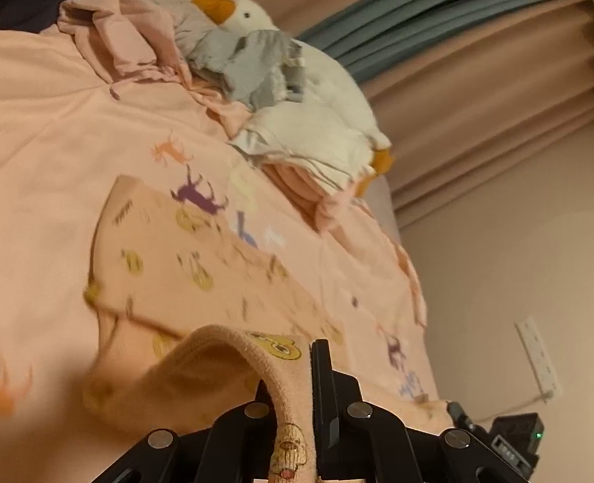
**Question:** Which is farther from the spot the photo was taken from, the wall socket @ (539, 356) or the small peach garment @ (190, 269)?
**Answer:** The wall socket.

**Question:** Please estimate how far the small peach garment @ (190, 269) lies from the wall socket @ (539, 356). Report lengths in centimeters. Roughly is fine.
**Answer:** Approx. 143 cm.

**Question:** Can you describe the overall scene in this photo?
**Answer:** A black gripper is holding up part of a peach cloth with a yellow printed pattern, over a bed-like surface covered in a pale peach sheet with colourful animal shapes. Crumpled clothes in pink, grey and white are piled at the far side beside a white plush bird with an orange beak. Behind them are beige and blue-grey curtains and a plain wall with a white power outlet strip.

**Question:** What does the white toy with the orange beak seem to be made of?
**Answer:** It seems to be made of soft, plush fabric.

